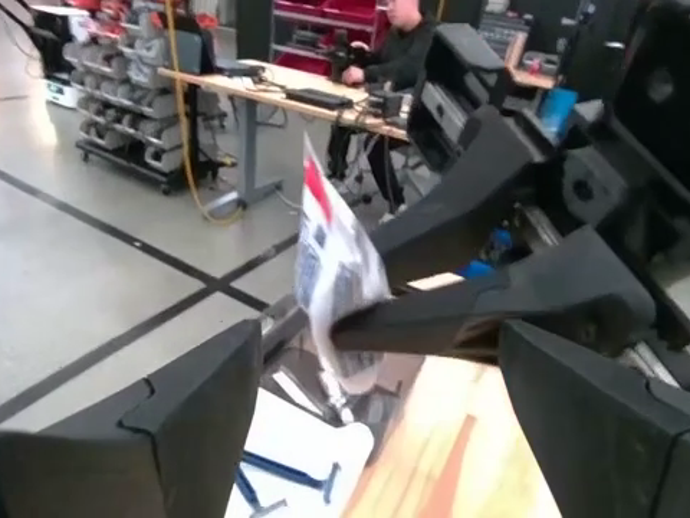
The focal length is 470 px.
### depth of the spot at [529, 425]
0.1 m

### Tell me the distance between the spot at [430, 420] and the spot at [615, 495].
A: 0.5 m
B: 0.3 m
A

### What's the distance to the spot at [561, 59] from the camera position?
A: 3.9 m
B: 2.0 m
A

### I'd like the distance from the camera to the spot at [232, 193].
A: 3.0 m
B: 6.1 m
A

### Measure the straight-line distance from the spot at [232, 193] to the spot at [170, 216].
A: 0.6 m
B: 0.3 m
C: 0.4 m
C

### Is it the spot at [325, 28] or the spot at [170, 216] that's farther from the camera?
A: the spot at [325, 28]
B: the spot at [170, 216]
A

